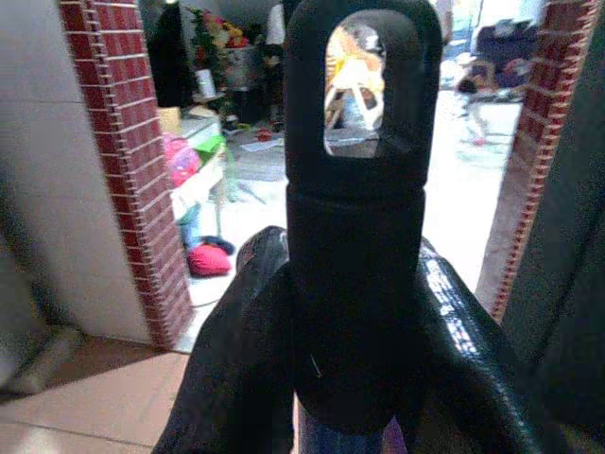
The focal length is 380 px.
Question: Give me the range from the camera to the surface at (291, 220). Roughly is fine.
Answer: 6 centimetres

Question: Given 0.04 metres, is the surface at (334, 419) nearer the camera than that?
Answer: No

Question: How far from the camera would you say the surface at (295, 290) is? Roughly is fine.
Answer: 7 centimetres

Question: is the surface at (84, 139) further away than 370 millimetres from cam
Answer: Yes

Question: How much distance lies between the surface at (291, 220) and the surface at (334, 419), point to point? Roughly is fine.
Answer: 4 centimetres

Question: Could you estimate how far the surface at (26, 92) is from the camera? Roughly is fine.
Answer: 87 centimetres

